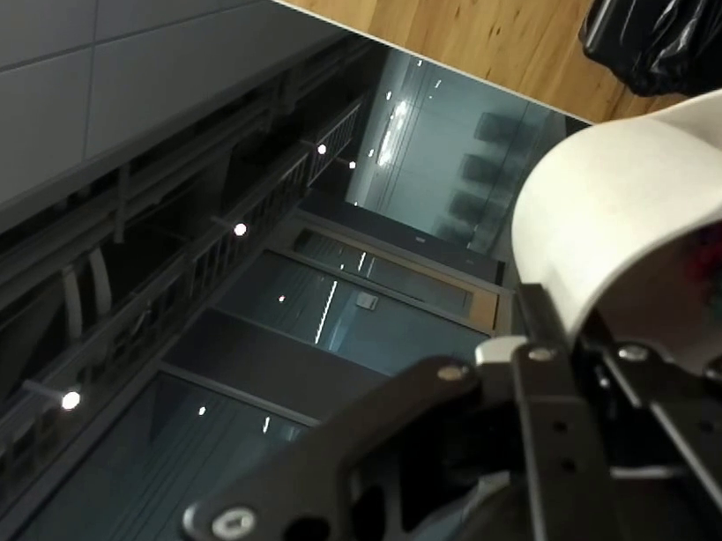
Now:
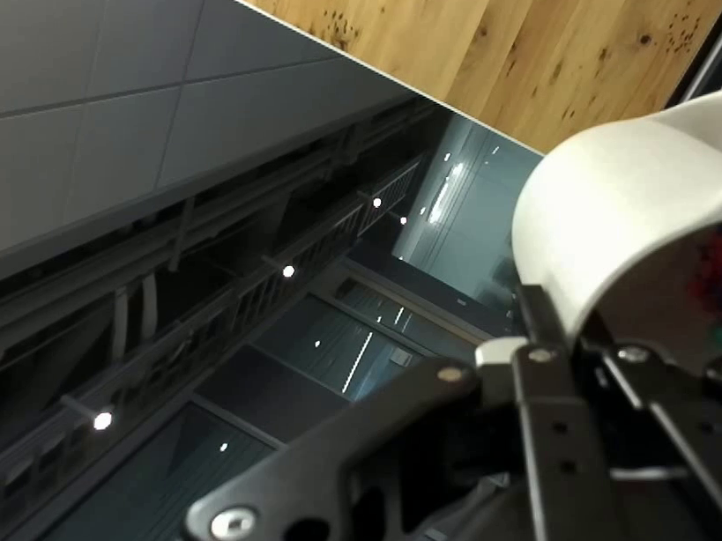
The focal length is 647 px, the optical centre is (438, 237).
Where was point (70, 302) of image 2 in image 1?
[15, 287]
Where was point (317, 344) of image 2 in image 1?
[282, 298]
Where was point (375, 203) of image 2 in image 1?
[321, 150]
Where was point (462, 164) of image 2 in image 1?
[405, 101]
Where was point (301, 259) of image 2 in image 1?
[253, 216]
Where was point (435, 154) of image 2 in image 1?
[377, 94]
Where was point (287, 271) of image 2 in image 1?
[240, 230]
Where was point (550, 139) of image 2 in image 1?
[479, 61]
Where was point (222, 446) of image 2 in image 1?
[200, 410]
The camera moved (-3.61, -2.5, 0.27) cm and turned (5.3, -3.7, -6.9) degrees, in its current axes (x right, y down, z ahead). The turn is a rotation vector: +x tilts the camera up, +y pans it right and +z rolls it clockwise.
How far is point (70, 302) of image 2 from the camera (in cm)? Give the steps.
In image 1: (15, 287)
Lens distortion: small
Corrected for the turn = (15, 287) rotated by (-5.3, 3.7, 6.9) degrees = (63, 297)
Shift in x = 63 - 70 = -7 px, too small to triangulate
Estimated depth: about 302.8 cm
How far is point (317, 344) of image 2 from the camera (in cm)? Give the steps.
In image 1: (282, 298)
Lens distortion: small
Corrected for the turn = (282, 298) rotated by (-5.3, 3.7, 6.9) degrees = (314, 341)
Shift in x = 314 - 317 = -3 px, too small to triangulate
Estimated depth: about 579.1 cm
